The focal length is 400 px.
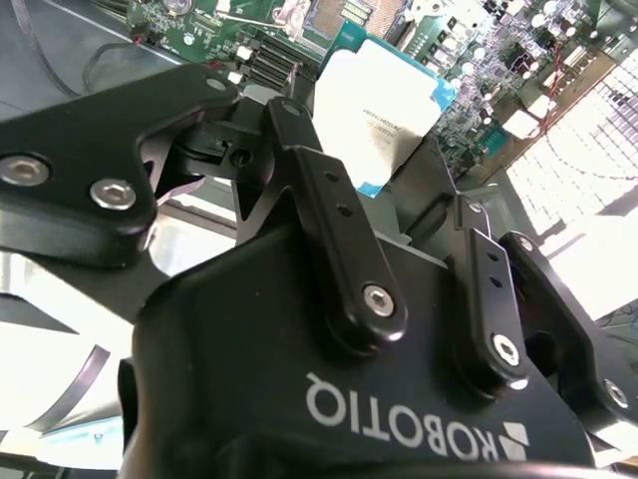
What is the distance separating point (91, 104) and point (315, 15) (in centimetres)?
24.4

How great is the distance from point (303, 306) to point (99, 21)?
0.318m

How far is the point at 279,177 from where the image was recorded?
8.6 cm

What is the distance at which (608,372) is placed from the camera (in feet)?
0.268

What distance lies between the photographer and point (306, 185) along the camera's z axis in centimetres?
7.5

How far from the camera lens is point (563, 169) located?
27.5cm

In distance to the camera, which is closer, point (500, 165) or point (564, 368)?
point (564, 368)

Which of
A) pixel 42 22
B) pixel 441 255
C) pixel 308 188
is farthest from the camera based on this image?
pixel 42 22

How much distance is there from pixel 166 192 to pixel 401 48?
242 millimetres

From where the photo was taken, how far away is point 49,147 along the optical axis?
6.1cm

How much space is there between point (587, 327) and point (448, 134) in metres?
0.279

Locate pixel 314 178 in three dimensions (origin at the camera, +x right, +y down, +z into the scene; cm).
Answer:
(-0.1, -1.2, 7.6)

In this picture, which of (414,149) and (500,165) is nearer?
(414,149)

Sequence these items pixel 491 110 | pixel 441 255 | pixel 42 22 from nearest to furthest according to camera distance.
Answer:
pixel 441 255
pixel 42 22
pixel 491 110

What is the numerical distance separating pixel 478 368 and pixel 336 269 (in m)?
0.029

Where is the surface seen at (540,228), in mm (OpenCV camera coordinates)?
(154, -7, 273)

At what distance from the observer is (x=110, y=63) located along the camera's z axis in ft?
0.854

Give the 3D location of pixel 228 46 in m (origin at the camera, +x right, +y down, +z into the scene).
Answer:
(-0.067, -0.143, 0.294)

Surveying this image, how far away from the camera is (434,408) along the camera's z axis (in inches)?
2.31

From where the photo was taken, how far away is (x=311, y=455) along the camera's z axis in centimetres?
4.6

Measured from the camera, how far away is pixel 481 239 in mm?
92

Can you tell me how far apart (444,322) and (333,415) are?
1.26 inches

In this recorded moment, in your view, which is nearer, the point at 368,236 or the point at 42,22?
the point at 368,236
